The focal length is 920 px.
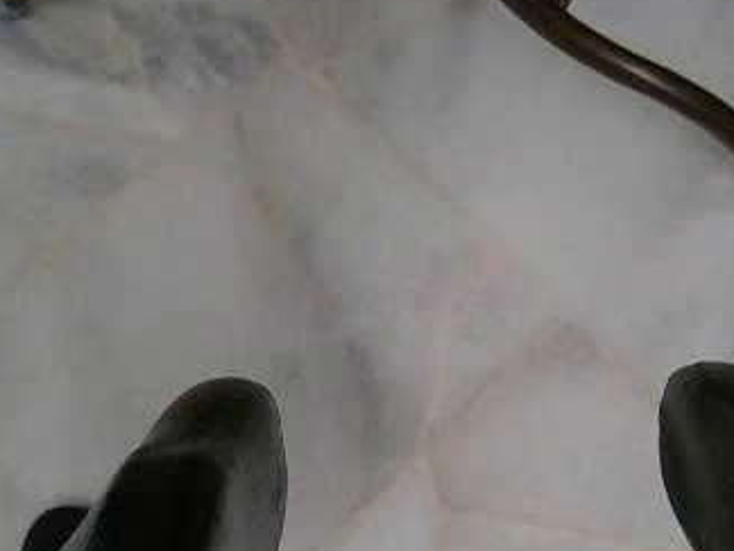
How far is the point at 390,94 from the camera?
0.733m

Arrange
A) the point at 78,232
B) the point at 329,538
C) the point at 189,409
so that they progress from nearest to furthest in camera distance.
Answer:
the point at 189,409 < the point at 329,538 < the point at 78,232

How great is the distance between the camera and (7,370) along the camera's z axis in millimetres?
695

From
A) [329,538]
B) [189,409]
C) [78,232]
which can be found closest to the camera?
[189,409]

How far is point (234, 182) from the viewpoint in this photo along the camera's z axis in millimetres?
723

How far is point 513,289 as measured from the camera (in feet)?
2.245

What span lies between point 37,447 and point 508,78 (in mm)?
457

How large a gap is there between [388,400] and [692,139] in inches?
12.08

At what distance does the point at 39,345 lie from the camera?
69.9 centimetres

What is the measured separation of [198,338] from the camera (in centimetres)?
69.1

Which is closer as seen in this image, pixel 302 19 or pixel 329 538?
pixel 329 538

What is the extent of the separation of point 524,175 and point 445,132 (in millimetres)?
70

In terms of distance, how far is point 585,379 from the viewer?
66.1 centimetres

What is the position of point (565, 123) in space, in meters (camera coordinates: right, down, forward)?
(0.153, -0.115, 0.717)

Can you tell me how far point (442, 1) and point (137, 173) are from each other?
279 mm

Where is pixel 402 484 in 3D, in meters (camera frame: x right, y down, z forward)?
(0.025, 0.151, 0.649)

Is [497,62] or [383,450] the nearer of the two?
[383,450]

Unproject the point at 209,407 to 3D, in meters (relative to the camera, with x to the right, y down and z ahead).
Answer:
(-0.016, 0.013, 0.090)

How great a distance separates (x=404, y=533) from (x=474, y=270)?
200mm

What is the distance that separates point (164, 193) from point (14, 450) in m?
0.224

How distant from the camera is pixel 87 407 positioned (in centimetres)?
68.3

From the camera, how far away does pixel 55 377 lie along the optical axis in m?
0.691

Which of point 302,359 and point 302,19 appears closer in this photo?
point 302,359
